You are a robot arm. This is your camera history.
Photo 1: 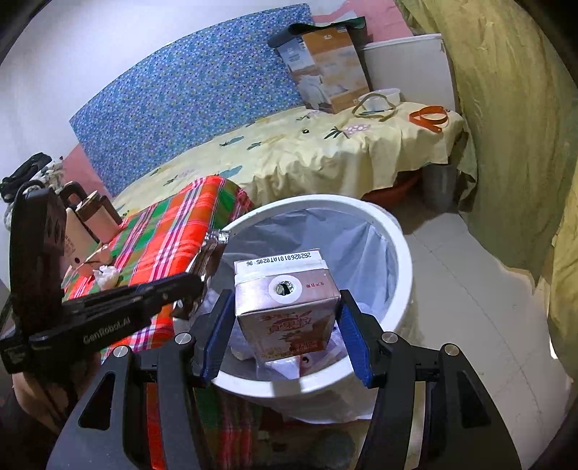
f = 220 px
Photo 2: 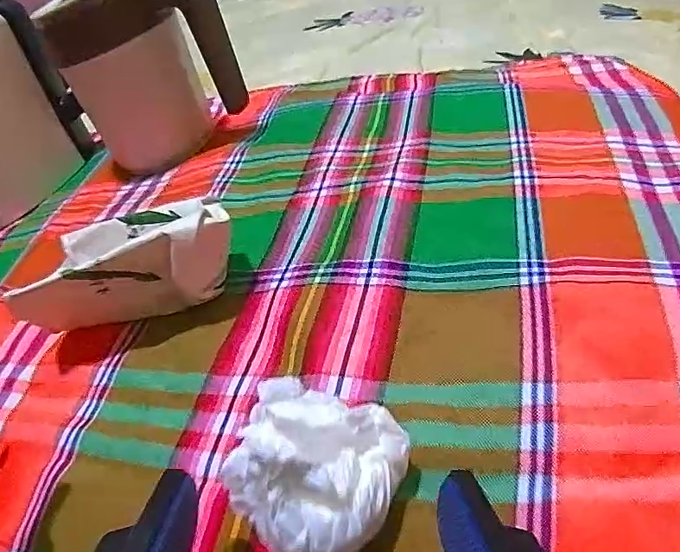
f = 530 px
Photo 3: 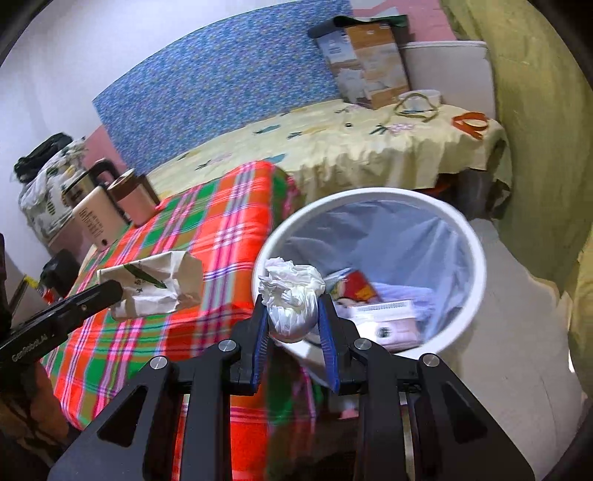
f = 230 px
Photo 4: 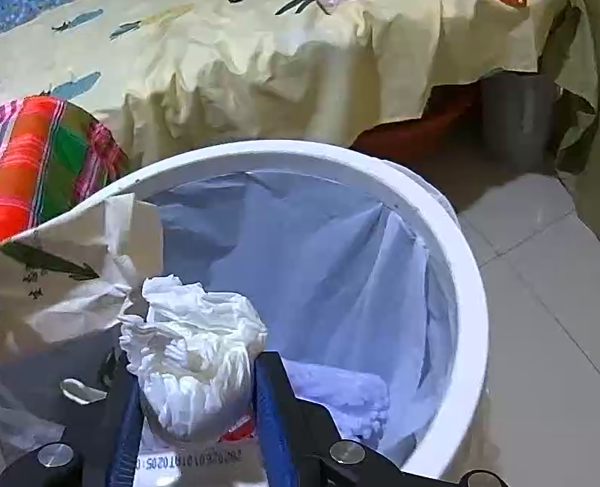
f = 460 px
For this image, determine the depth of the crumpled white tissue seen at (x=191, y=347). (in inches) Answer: 4.2 in
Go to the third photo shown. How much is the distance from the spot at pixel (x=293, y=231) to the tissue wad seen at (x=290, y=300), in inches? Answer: 7.6 in
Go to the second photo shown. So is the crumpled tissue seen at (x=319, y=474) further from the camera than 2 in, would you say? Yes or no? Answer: yes
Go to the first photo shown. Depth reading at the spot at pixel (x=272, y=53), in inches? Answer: 42.7 in
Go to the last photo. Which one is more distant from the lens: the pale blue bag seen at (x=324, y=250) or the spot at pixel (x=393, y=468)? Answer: the pale blue bag seen at (x=324, y=250)
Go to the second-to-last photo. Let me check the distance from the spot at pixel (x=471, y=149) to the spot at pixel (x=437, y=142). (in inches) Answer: 6.1 in
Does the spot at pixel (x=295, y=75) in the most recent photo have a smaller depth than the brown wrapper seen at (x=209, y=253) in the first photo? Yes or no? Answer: no
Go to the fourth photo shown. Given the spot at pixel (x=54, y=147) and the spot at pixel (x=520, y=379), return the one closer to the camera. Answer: the spot at pixel (x=54, y=147)
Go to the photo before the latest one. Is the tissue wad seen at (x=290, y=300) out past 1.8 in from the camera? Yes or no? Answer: yes
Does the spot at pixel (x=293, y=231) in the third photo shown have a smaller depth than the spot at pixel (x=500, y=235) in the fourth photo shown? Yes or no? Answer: yes
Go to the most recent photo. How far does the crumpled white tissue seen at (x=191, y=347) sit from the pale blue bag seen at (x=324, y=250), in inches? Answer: 6.5 in
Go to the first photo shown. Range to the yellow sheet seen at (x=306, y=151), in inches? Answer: 24.8 in
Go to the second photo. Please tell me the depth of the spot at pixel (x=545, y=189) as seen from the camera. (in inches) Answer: 8.7 in
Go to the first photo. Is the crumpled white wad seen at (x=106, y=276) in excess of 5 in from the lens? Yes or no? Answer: yes
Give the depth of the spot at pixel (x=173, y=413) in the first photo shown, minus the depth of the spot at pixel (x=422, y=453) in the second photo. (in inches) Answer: -3.9 in
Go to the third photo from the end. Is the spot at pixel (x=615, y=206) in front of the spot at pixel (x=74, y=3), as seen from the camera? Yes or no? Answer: yes
